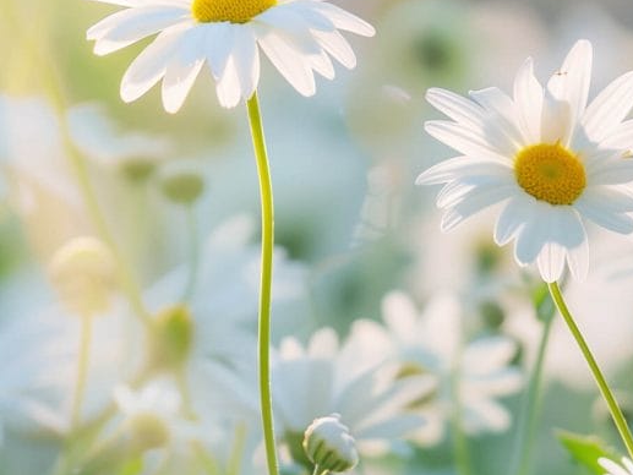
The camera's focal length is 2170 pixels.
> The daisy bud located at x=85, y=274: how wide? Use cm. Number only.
1.4
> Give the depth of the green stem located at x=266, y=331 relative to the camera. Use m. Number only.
0.304
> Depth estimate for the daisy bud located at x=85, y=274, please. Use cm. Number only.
45.6
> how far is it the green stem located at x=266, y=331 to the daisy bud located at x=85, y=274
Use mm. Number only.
161
